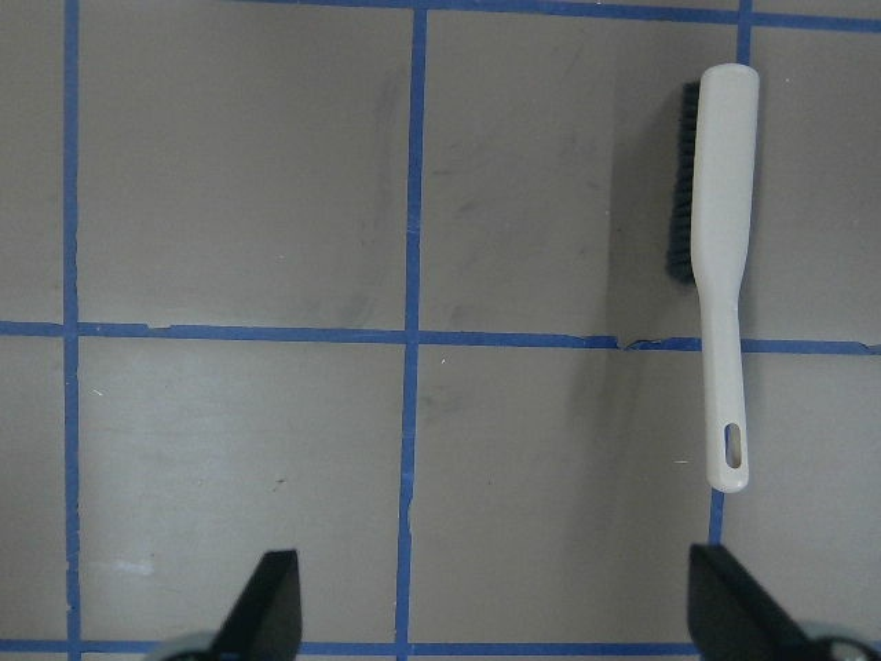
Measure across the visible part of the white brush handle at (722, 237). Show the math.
Actual size ≈ 27.3 cm
Edge pixels: (716, 488), (727, 65)
Size in pixels = sqrt((727 - 716)^2 + (488 - 65)^2) = 423 px
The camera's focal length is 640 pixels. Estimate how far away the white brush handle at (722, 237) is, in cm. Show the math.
Distance from the camera = focal length * actual size / size in pixels = 640 * 27.3 / 423 = 41.3 cm
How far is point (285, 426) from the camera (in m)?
0.470
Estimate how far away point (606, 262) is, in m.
0.472
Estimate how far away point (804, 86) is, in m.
0.469
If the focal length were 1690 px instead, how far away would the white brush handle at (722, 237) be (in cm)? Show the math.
Distance from the camera = focal length * actual size / size in pixels = 1690 * 27.3 / 423 = 109.1 cm
